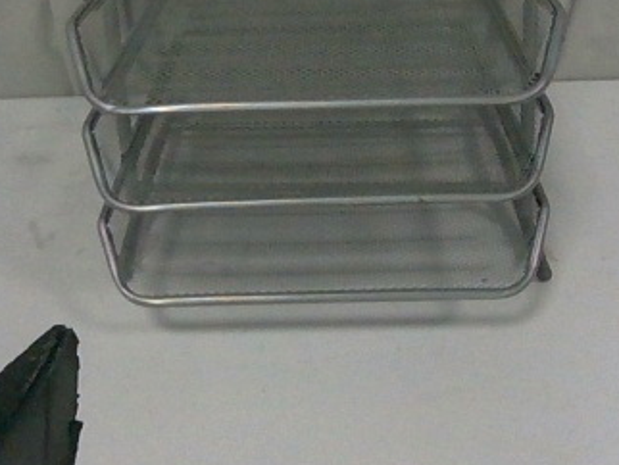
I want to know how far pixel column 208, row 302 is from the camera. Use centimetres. It's roughly 46.9 cm from the lens.
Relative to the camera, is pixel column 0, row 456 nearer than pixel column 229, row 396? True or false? True.
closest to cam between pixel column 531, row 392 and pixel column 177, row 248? pixel column 531, row 392
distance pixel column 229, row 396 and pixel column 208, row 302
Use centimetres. About 5.8 cm, straight-line.
